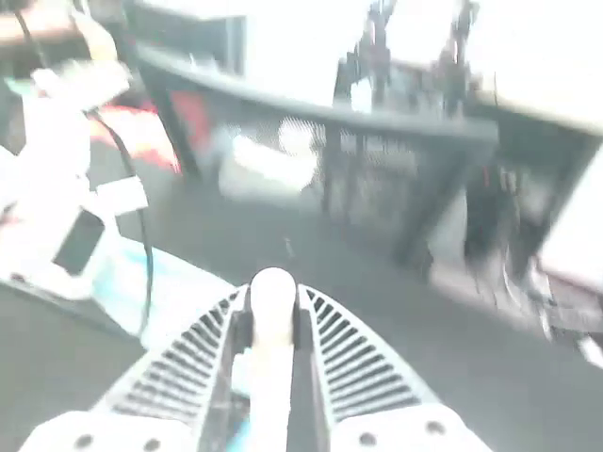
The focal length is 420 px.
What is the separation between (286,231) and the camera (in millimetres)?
554

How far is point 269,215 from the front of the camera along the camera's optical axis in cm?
57.6

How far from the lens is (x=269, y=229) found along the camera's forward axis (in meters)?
0.553

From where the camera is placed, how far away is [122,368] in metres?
0.387

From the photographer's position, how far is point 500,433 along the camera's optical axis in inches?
14.87

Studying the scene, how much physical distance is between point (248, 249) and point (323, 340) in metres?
0.422

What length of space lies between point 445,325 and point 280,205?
269mm

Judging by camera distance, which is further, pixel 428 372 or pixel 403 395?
pixel 428 372

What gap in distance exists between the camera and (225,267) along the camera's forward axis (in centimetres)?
49.4

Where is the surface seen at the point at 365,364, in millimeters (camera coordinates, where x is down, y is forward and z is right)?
(31, 95, 12)

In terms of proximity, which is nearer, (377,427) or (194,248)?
(377,427)

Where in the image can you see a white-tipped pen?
(274,295)

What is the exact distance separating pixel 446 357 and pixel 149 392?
40.0 centimetres

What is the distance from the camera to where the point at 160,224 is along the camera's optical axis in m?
0.539

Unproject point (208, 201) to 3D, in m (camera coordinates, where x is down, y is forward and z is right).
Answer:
(-0.035, 0.585, -0.140)

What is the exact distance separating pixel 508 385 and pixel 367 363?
1.274 ft

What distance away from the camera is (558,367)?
17.19 inches

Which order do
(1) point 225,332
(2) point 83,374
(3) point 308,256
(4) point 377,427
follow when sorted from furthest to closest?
(3) point 308,256, (2) point 83,374, (1) point 225,332, (4) point 377,427
